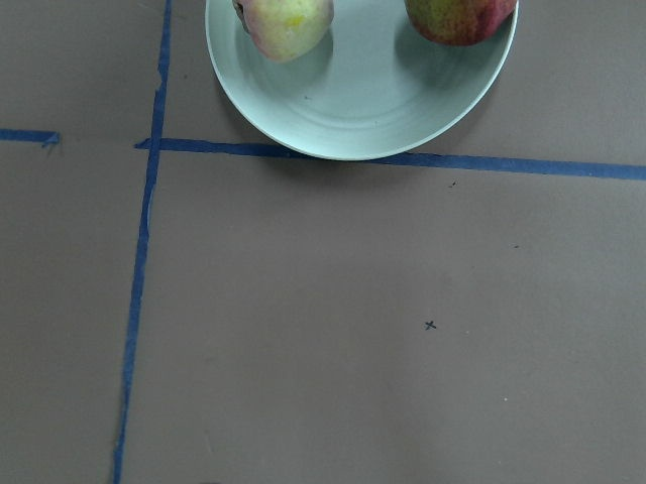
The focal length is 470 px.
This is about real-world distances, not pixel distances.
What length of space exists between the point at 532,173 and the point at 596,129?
55 mm

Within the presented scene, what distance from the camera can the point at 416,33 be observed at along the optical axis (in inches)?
14.02

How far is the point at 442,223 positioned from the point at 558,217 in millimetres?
83

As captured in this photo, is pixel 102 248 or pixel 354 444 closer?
pixel 354 444

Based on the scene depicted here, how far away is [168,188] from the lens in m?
0.387

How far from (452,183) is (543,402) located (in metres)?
0.174

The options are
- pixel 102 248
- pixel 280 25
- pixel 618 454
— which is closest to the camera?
pixel 280 25

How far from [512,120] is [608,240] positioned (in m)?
0.112

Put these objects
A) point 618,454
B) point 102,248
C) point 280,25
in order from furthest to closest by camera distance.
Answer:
point 102,248 > point 618,454 > point 280,25

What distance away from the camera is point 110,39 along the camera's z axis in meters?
0.401

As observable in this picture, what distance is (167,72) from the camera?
1.285ft

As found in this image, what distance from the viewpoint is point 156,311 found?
0.384 meters

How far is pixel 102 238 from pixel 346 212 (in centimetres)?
20.8

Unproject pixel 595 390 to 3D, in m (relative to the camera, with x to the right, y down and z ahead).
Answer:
(0.195, 0.108, 0.335)

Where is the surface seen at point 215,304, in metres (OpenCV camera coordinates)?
(-0.088, 0.051, 0.377)

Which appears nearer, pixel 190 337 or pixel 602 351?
pixel 602 351

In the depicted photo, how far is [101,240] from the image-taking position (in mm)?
394

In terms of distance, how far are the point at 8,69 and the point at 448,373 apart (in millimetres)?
457

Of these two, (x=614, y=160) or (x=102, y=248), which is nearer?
(x=614, y=160)

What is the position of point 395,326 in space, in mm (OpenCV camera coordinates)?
(54, 66, 356)

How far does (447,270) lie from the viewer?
1.157 feet

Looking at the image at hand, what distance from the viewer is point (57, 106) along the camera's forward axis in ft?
1.331

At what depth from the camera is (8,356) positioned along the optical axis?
0.403m
